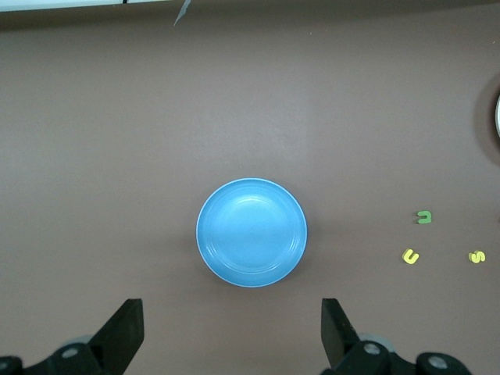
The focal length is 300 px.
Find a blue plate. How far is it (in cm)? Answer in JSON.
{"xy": [251, 226], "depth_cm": 56.0}
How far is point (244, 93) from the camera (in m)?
0.55
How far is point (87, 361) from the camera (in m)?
0.10
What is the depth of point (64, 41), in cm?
55.3
